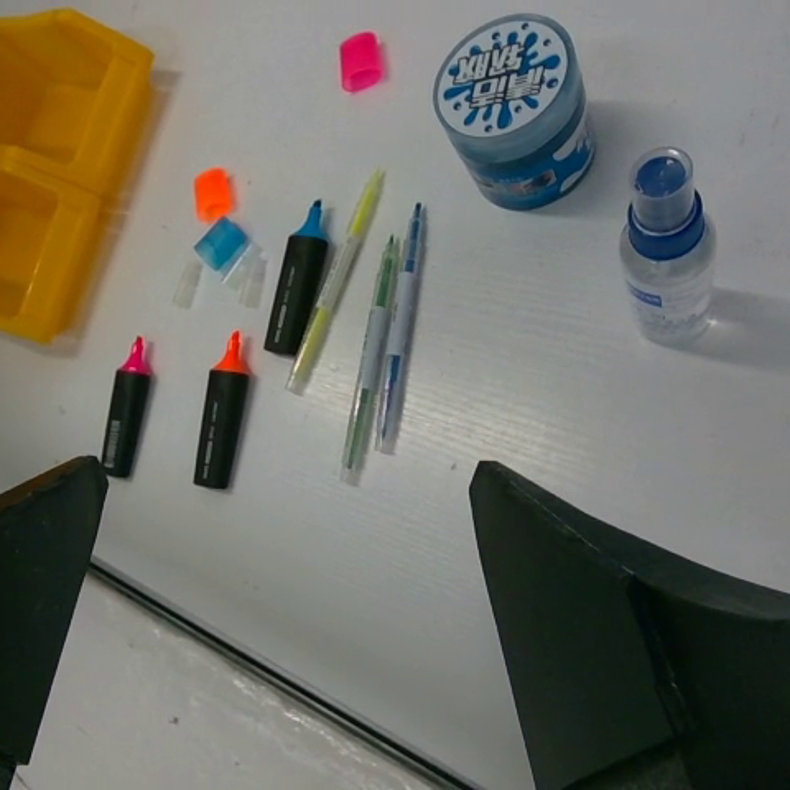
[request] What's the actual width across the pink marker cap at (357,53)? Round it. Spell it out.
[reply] Three centimetres.
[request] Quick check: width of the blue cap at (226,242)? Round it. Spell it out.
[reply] Three centimetres.
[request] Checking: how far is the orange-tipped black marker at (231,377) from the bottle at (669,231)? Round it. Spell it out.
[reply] Twenty-six centimetres.
